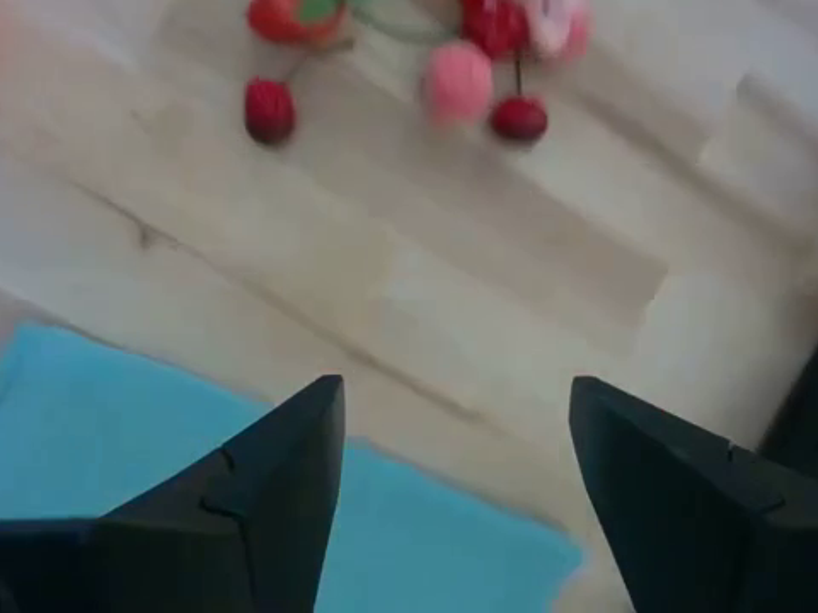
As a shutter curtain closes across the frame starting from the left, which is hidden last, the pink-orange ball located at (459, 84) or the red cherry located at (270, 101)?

The pink-orange ball.

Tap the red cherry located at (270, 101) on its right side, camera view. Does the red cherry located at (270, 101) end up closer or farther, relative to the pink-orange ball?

Farther.

